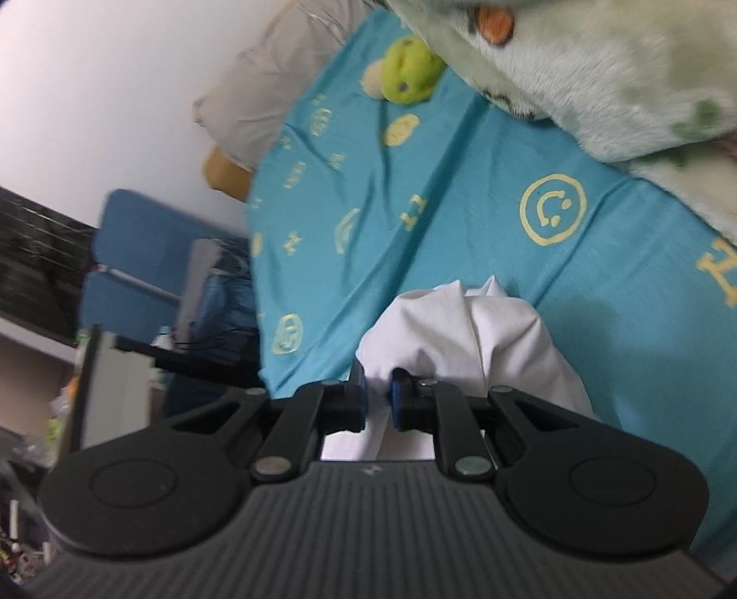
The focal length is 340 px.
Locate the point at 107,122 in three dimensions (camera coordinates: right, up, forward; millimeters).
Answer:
(-1029, 633, 901)

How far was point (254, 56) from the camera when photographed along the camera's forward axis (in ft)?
2.90

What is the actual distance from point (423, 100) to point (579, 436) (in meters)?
0.55

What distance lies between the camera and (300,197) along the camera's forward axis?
28.26 inches

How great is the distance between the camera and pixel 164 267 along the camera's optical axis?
1311 mm

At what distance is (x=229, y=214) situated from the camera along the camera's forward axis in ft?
4.47

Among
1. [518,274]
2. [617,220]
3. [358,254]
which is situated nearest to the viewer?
[617,220]

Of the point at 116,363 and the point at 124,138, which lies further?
the point at 124,138

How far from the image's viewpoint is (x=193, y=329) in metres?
1.08

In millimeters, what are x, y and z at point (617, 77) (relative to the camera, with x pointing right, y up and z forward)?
(149, 129, 140)

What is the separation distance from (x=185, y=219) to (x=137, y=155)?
1.167ft

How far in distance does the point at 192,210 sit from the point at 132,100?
559mm

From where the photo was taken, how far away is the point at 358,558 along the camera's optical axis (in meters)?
0.04

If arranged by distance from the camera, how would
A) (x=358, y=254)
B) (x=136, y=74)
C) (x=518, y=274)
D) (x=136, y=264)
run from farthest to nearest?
(x=136, y=264) > (x=136, y=74) > (x=358, y=254) > (x=518, y=274)

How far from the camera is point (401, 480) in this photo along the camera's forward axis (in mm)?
55

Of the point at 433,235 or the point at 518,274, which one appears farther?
the point at 433,235

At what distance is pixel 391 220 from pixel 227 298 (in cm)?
83.1

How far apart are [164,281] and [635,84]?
164.6cm

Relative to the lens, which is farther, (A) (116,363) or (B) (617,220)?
(A) (116,363)

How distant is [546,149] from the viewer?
30.4 cm

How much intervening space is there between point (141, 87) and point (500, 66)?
4.229 feet

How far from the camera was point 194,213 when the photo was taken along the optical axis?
1303 mm

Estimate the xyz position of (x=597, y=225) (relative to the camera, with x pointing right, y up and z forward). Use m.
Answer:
(0.188, 0.053, 0.242)
